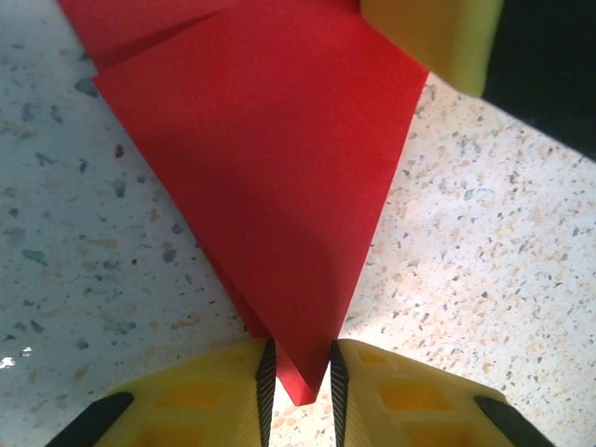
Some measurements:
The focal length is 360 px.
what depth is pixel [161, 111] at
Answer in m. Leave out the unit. 0.067
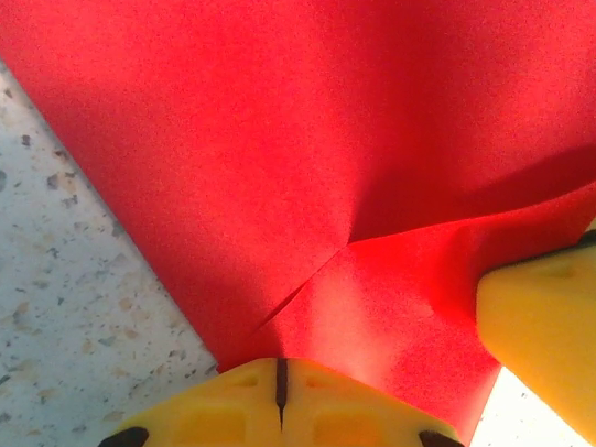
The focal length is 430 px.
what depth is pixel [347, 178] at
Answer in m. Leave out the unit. 0.097
